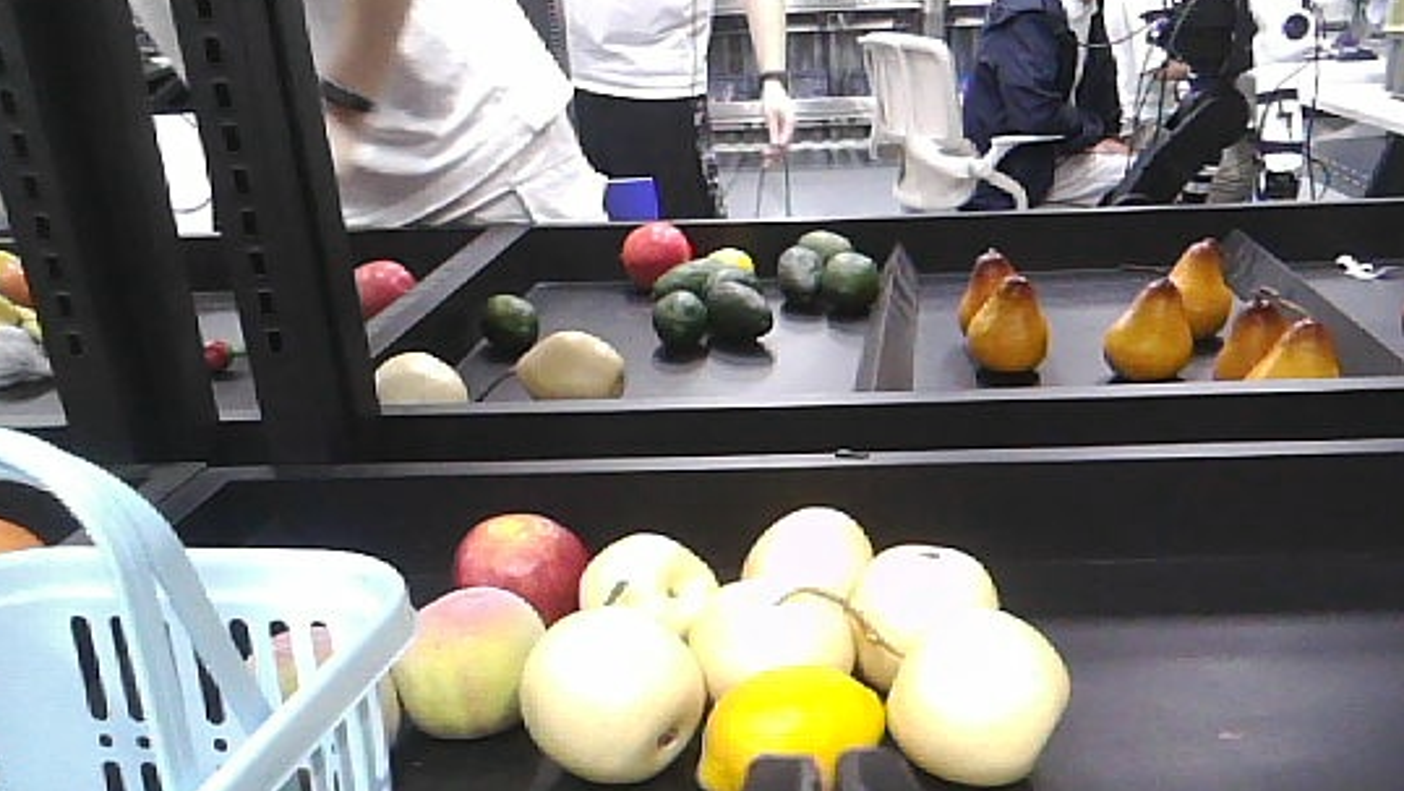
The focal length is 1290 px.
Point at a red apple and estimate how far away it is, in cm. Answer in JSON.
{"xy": [528, 554], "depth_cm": 72.7}
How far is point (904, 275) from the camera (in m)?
1.465
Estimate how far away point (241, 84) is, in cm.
76.9
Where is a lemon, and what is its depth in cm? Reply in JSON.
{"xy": [812, 711], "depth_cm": 57.6}
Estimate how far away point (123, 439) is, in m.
0.869
